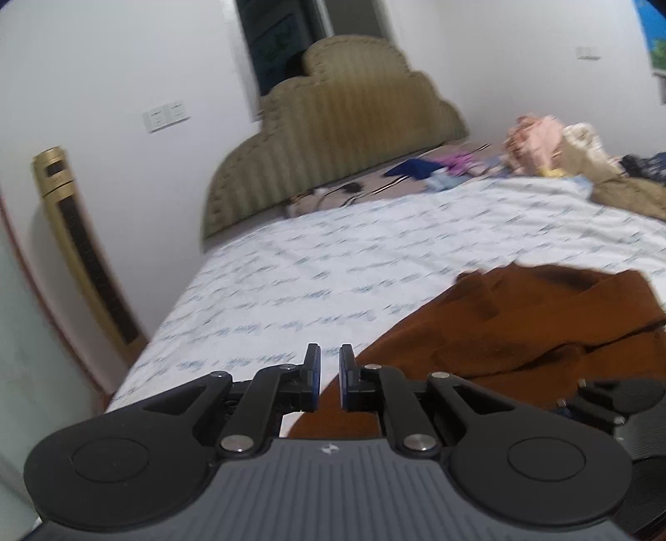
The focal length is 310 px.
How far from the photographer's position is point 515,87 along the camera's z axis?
5.591ft

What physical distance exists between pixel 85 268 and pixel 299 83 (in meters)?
1.175

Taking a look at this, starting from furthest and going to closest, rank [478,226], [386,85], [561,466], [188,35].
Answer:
[386,85]
[188,35]
[478,226]
[561,466]

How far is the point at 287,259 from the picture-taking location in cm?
64.5

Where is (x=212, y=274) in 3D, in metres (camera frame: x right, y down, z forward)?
(-0.276, -0.003, 0.710)

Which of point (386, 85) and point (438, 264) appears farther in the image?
point (386, 85)

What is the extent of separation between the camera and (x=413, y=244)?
0.610m

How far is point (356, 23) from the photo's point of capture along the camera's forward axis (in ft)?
4.655

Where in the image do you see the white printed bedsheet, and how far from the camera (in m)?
(354, 266), 0.572 m

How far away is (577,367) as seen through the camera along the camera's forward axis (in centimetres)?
23.6

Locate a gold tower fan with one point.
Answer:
[79,250]

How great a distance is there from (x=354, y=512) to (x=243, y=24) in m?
1.694

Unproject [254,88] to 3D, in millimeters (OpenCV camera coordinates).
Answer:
(-334, -843, 1191)

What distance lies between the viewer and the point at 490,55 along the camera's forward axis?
1.701 meters

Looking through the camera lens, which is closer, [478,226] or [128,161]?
[478,226]

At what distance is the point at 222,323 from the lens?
1.549 ft

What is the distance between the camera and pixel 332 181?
1493 millimetres

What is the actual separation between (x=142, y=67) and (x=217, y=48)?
33.9cm

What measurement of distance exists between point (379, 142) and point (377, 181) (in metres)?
0.412

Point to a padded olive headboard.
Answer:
(341,137)
